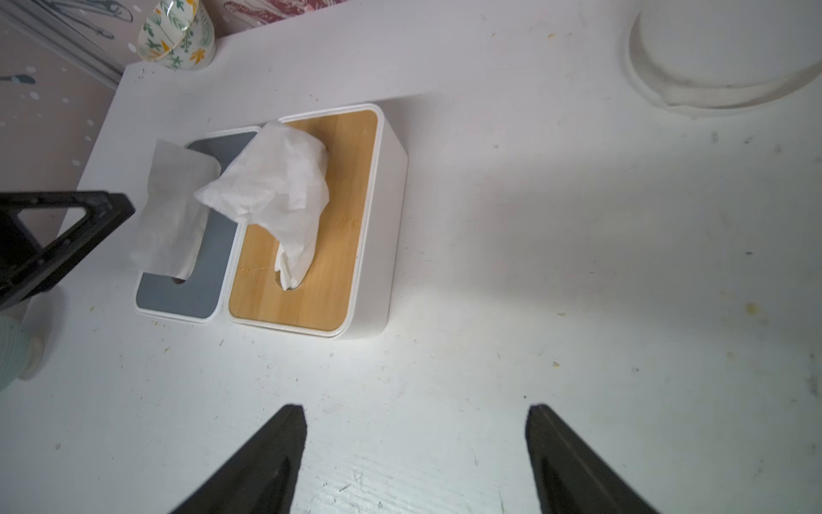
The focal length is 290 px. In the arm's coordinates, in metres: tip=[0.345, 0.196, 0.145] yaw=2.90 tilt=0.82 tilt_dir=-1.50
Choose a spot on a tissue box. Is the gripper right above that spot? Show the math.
Tissue box: pixel (338, 304)
Spot straight below the gripper: (469, 382)
Gap right in the picture: about -0.080 m
Gap up in the picture: about 0.049 m
Picture right, in the arm's axes = (cos(yaw), sin(yaw)) = (cos(2.90), sin(2.90)) = (-0.971, 0.239)
Picture up, in the arm's axes = (-sin(yaw), cos(yaw)) = (-0.239, -0.971)
Move = gap right * picture right + gap up * picture up = -0.080 * (-0.971, 0.239) + 0.049 * (-0.239, -0.971) = (0.066, -0.067) m
Target = tip + move = (0.345, 0.196) + (0.066, -0.067) = (0.411, 0.129) m
Distance to move = sqrt(0.066^2 + (-0.067)^2) = 0.094 m
Lined up (within 0.02 m)? 0.094 >= 0.02, so no
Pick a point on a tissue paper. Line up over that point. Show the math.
Tissue paper: pixel (172, 216)
Spot straight below the gripper: (469, 382)
Gap right in the picture: about -0.243 m
Gap up in the picture: about 0.126 m
Picture right, in the arm's axes = (cos(yaw), sin(yaw)) = (cos(2.90), sin(2.90)) = (-0.971, 0.239)
Picture up, in the arm's axes = (-sin(yaw), cos(yaw)) = (-0.239, -0.971)
Move = gap right * picture right + gap up * picture up = -0.243 * (-0.971, 0.239) + 0.126 * (-0.239, -0.971) = (0.206, -0.180) m
Target = tip + move = (0.345, 0.196) + (0.206, -0.180) = (0.551, 0.016) m
Distance to move = sqrt(0.206^2 + (-0.180)^2) = 0.274 m
Lined up already (within 0.02 m)? 0.274 >= 0.02, so no
